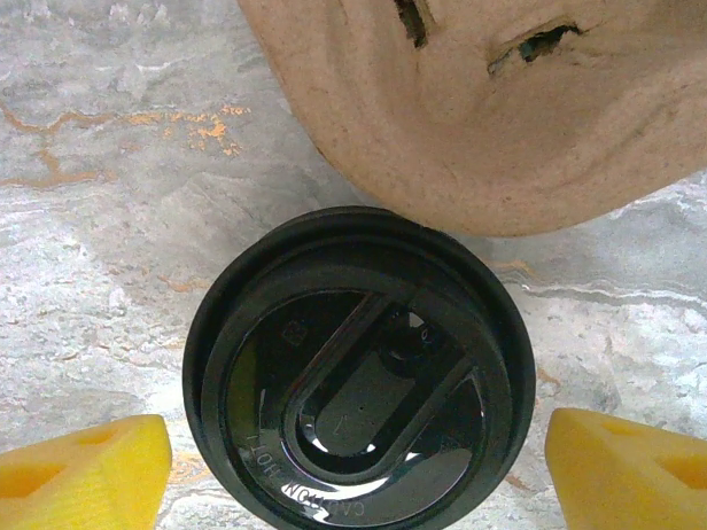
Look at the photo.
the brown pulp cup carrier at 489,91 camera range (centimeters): 10.3
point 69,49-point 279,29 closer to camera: point 279,29
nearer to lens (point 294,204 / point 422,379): point 422,379
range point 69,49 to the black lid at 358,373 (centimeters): 12.0
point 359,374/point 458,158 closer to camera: point 458,158
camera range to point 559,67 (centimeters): 9.0
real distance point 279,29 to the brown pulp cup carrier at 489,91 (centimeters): 5.7
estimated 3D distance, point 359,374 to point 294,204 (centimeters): 5.8
